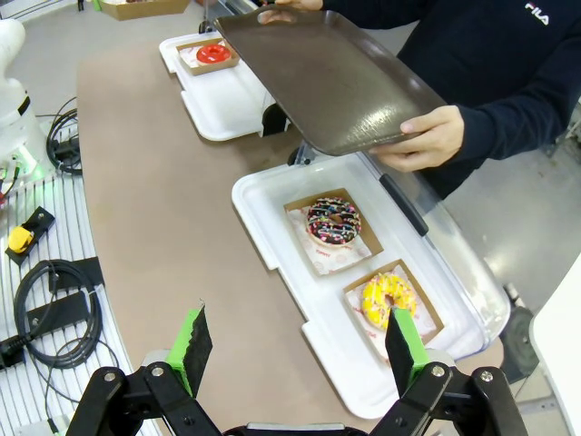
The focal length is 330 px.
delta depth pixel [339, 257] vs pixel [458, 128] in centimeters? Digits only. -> 14.0
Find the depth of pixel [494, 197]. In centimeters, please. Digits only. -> 210.8
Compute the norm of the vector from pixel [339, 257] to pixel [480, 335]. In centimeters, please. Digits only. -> 29.8
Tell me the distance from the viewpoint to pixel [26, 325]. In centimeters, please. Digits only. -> 50.2
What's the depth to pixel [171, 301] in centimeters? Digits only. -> 47.2
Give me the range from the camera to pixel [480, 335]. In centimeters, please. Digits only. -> 49.4
